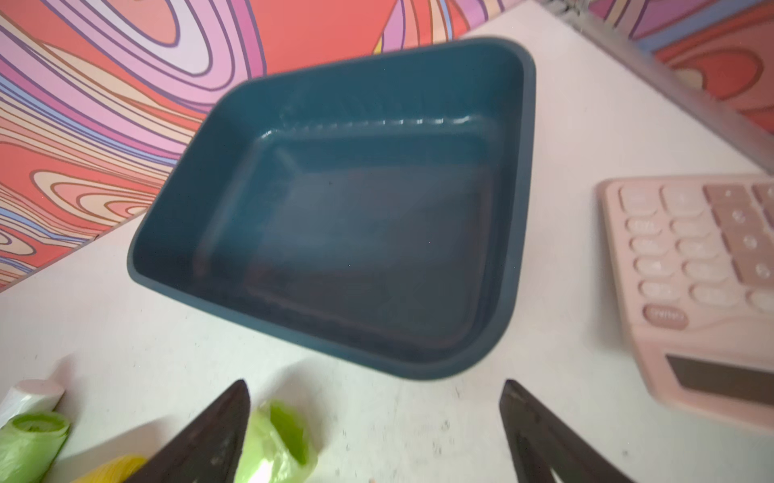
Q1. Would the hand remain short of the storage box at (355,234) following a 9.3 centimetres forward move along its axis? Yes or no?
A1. yes

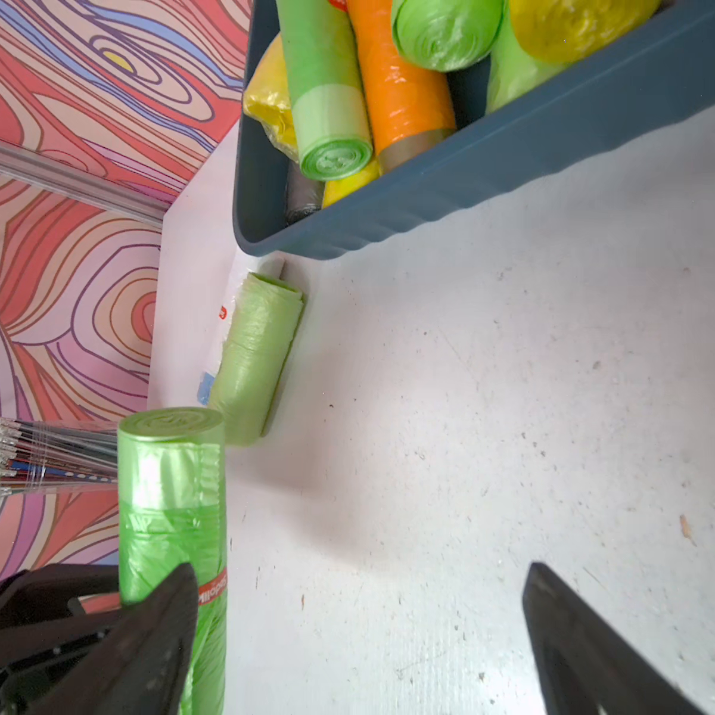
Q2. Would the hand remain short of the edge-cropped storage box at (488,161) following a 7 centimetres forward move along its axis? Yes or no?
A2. yes

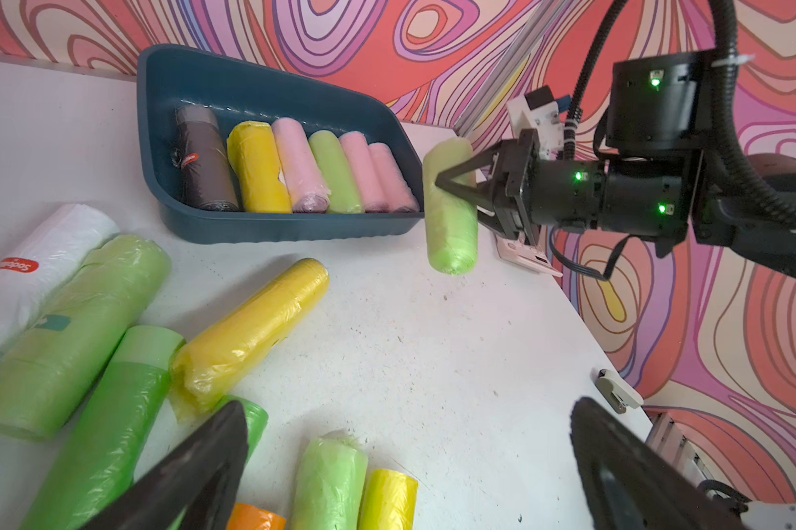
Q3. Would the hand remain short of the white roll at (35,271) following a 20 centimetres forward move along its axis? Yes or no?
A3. no

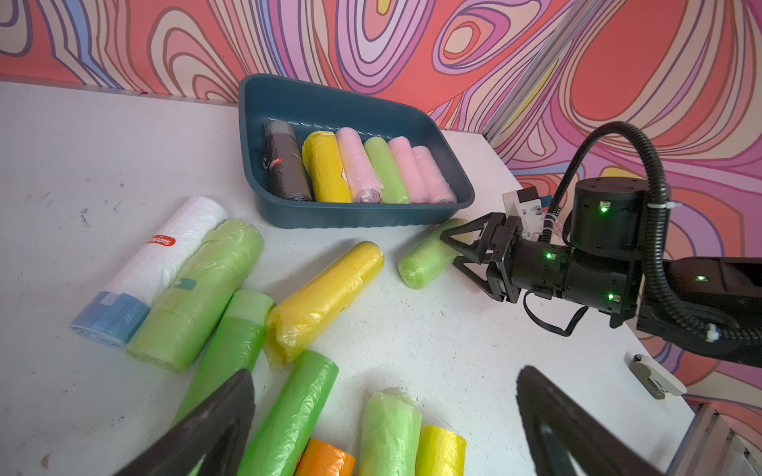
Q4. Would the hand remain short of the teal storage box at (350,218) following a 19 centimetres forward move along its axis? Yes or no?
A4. yes

